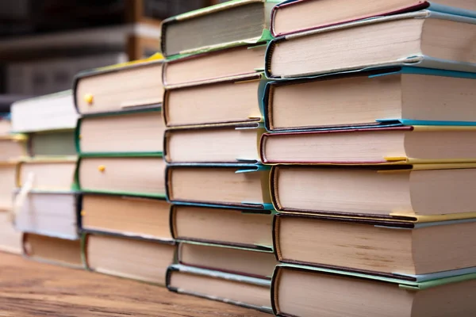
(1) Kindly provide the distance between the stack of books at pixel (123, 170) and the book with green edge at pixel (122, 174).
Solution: 5mm
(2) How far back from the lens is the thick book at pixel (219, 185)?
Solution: 1021mm
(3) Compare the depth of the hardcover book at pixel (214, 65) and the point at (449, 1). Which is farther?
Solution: the hardcover book at pixel (214, 65)
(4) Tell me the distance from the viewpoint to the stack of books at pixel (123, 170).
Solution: 1142mm
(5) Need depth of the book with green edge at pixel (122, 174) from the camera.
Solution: 1143mm
